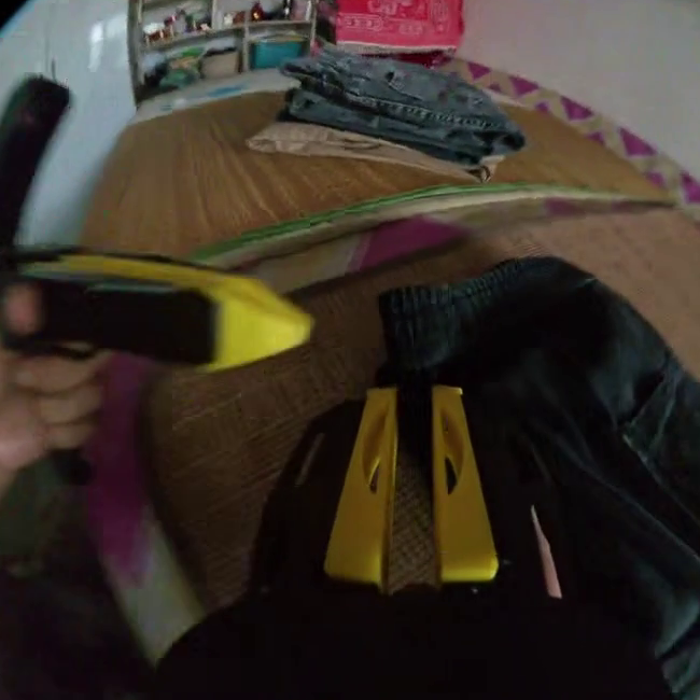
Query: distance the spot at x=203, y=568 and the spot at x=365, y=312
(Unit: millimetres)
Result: about 298 millimeters
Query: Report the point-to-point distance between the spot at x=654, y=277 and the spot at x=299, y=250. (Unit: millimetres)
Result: about 753 millimeters
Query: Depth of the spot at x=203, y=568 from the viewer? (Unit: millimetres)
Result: about 202 millimeters
